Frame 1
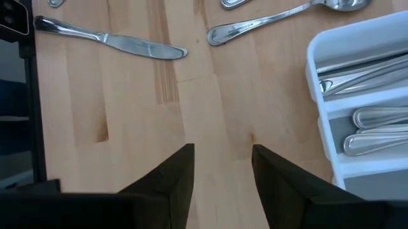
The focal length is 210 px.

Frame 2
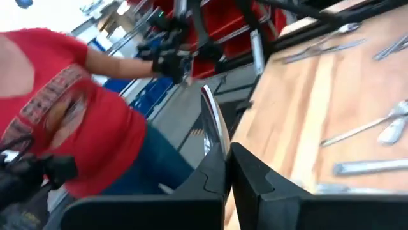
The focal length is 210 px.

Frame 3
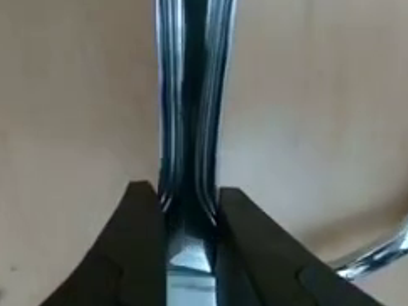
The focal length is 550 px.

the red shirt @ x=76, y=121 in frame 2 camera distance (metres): 0.584
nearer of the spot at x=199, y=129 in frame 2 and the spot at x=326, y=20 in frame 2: spot at x=326, y=20 in frame 2
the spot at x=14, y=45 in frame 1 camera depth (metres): 0.269
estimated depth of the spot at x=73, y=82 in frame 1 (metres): 0.258
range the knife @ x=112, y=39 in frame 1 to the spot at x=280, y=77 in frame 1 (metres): 0.205
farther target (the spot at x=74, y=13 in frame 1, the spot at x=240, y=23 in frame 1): spot at x=74, y=13 in frame 1
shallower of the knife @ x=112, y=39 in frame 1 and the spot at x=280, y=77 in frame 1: spot at x=280, y=77 in frame 1
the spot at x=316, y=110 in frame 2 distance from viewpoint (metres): 0.442
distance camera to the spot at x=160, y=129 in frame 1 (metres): 0.236
